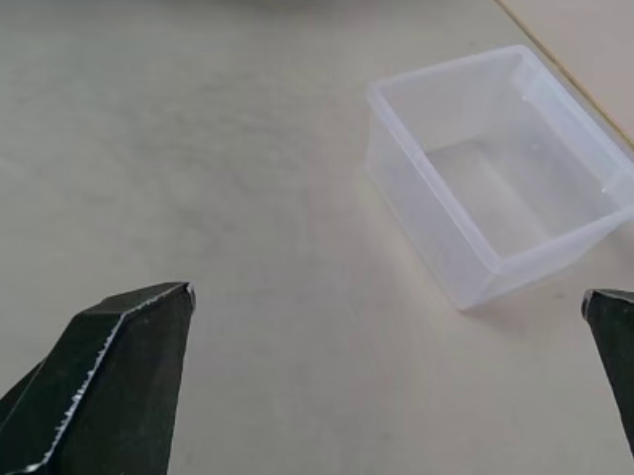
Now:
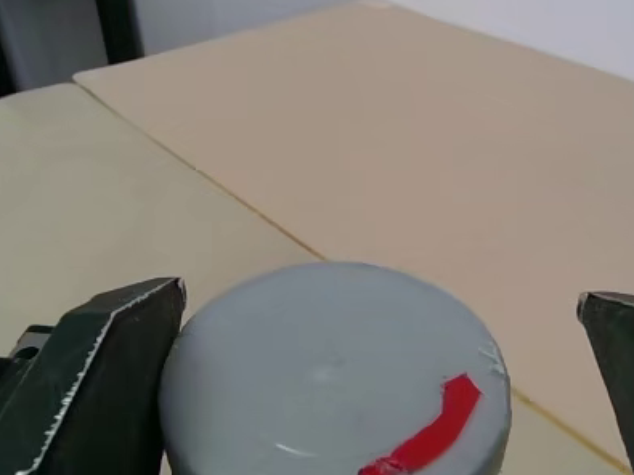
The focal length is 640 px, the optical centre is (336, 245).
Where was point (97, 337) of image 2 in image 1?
on the gripper
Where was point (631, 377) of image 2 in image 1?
on the gripper
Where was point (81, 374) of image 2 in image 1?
on the gripper
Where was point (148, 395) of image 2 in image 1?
on the gripper
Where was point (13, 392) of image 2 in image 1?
on the gripper
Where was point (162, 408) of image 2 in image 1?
on the gripper
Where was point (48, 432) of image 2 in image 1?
on the gripper
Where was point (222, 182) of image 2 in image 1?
out of view
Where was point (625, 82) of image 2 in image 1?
out of view
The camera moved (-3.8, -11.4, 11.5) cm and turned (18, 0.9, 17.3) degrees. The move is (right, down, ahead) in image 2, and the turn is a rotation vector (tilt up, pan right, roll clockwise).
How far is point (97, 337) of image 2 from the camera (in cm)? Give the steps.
Match in image 1: it moves with the camera, so can't triangulate
Estimated depth ≈ 6.9 cm
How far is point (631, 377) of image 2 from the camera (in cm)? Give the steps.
Match in image 1: it moves with the camera, so can't triangulate
Estimated depth ≈ 8.4 cm
